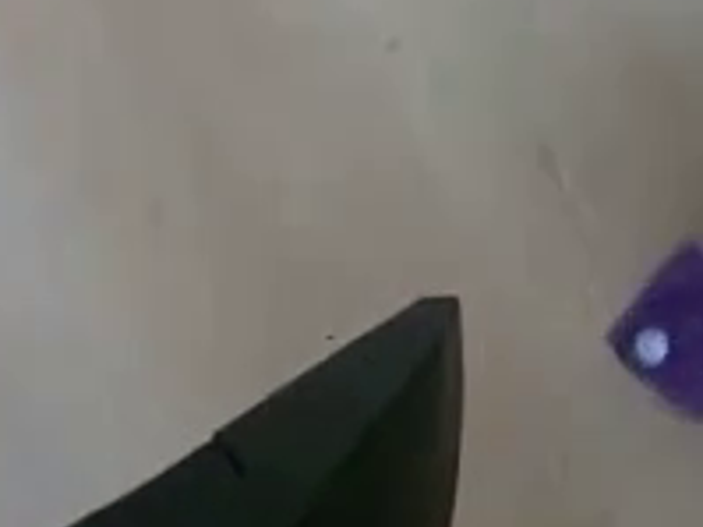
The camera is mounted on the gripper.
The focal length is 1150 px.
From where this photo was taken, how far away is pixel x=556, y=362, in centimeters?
11.4 centimeters.
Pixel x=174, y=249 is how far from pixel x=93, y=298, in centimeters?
1.1 centimeters.
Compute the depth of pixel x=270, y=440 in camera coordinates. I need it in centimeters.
7.8 centimeters.
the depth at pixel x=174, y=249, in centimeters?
12.5 centimeters.
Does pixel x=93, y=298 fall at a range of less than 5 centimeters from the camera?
No.
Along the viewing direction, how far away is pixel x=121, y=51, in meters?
0.124 meters.
